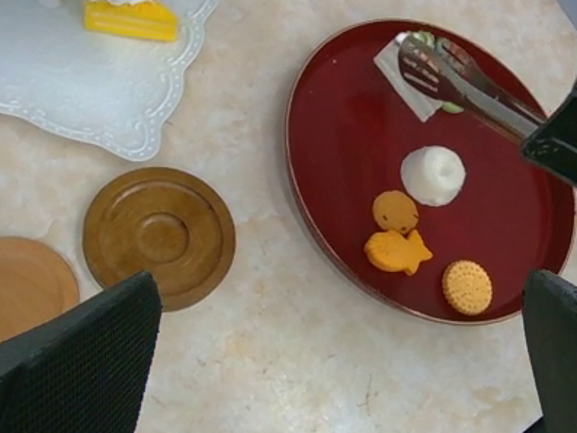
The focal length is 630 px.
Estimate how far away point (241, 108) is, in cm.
53.9
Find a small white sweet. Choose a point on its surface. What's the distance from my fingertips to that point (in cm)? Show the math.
Where the fingertips would meet: pixel (340, 286), depth ≈ 14.9 cm
Small white sweet: pixel (435, 172), depth ≈ 55.8 cm
Ahead = object depth - fingertip depth = 55.8 - 14.9 = 40.9 cm
Right of the fingertips ≈ 8.4 cm
Down from the fingertips ≈ -4.8 cm
Total distance = sqrt(ahead^2 + right^2 + down^2) = sqrt(40.9^2 + 8.4^2 + (-4.8)^2) = 42.0 cm
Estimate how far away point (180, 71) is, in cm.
50.7
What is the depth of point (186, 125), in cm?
51.3
